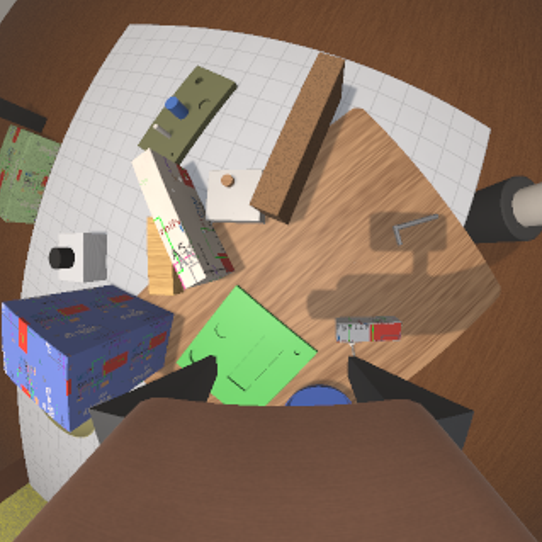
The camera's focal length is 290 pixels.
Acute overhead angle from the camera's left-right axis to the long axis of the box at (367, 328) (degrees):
1
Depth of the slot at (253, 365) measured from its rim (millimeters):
5
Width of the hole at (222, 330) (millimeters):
21
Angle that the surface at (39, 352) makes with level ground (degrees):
0
